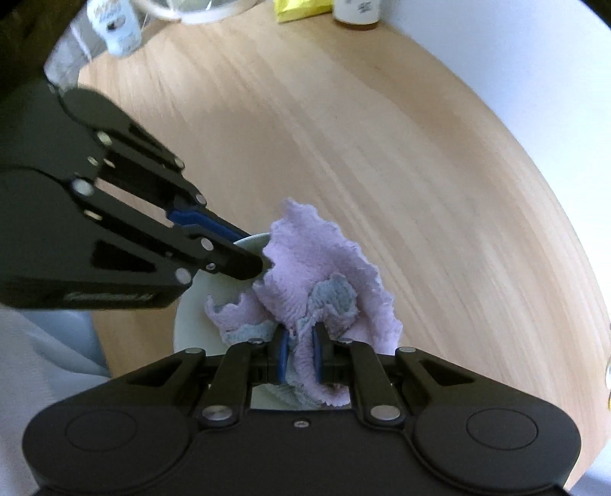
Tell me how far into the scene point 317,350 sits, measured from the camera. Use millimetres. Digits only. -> 104
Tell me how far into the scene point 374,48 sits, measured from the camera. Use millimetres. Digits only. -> 246
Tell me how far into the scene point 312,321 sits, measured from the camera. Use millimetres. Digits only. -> 122
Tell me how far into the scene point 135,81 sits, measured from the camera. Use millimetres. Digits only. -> 264
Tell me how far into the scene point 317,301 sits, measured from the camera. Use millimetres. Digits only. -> 125
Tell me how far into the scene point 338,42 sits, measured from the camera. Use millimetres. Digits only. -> 251
